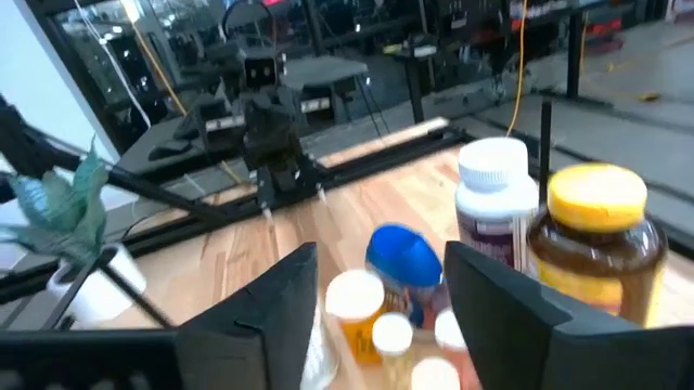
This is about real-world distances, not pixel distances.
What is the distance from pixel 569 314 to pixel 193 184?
0.935 metres

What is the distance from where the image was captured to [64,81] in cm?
280.7

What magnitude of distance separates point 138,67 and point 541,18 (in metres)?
3.272

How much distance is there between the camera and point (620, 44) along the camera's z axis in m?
3.624

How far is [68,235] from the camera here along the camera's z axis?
0.439 m

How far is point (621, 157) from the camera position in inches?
78.28

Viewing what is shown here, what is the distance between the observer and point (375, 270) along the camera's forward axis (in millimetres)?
272

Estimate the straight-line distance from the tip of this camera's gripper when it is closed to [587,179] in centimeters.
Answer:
15.4

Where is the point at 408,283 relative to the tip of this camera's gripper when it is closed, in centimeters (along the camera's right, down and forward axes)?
(2.9, 4.4, 14.4)

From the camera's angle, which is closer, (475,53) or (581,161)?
(581,161)

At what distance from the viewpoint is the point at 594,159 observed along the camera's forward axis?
2.031 meters

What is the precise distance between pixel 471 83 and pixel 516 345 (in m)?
3.873

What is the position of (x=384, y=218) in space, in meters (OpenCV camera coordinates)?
(0.047, 0.034, 0.541)

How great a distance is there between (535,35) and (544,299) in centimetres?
310.3

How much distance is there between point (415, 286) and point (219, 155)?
0.808 m

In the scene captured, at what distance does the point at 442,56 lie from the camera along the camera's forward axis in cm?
220.3

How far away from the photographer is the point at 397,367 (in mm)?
234

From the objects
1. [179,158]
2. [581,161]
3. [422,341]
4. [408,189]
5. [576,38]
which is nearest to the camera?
[422,341]

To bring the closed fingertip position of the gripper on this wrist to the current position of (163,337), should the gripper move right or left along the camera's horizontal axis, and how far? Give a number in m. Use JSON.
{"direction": "left", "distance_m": 0.029}

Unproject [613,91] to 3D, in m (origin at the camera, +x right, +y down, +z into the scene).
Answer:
(2.111, -0.854, 2.828)

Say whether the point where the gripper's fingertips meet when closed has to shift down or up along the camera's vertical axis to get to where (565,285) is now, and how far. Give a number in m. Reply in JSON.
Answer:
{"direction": "down", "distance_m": 0.032}

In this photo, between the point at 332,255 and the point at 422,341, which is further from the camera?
the point at 332,255

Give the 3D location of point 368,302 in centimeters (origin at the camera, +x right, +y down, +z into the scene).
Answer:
(1.0, 7.7, 25.4)

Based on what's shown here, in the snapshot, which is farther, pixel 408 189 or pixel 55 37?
pixel 55 37

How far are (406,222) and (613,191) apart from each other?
1.111ft

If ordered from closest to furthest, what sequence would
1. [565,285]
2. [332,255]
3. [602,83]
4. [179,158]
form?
[565,285] → [332,255] → [179,158] → [602,83]

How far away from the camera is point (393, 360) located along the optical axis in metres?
0.228
